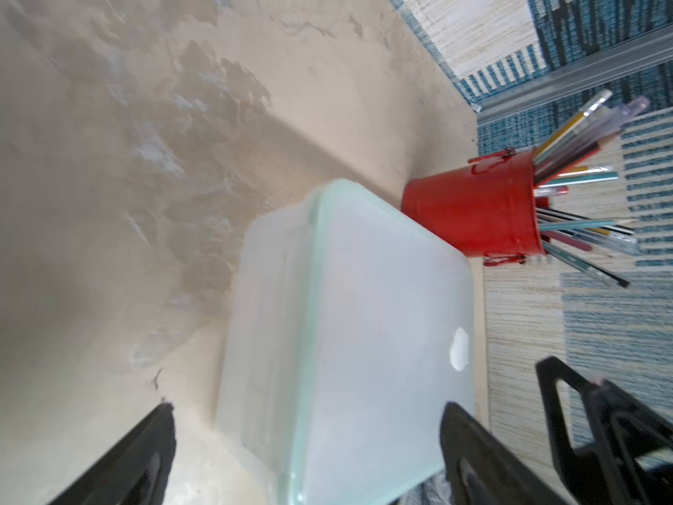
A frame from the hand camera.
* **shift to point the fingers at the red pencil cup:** Right: 0.156 meters, then up: 0.002 meters.
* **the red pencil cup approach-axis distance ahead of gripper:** 0.201 meters.
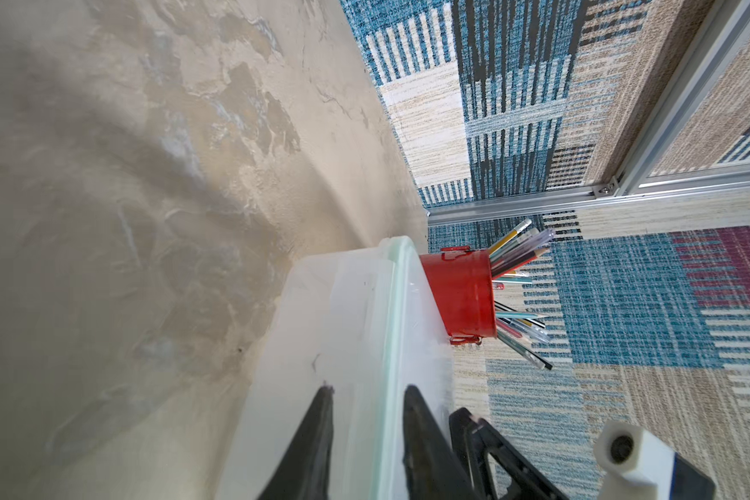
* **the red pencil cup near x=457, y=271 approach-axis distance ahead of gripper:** 0.194 meters.
